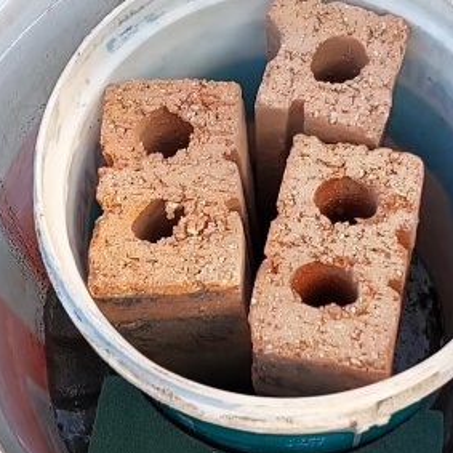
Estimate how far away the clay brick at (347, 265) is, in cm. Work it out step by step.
Endpoints: (354, 143), (308, 396)
Physical size ≈ 20.2 cm
Size in the image = sqrt((354 - 308)^2 + (396 - 143)^2) = 257 px
Focal length ≈ 1090 px
Depth = focal length * physical size / size in the image = 1090 * 20.2 / 257 = 85.7 cm
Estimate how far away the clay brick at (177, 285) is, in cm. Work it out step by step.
Endpoints: (206, 162), (206, 384)
Physical size ≈ 17.8 cm
Size in the image = 384 - 162 = 222 px
Depth = focal length * physical size / size in the image = 1090 * 17.8 / 222 = 87.4 cm
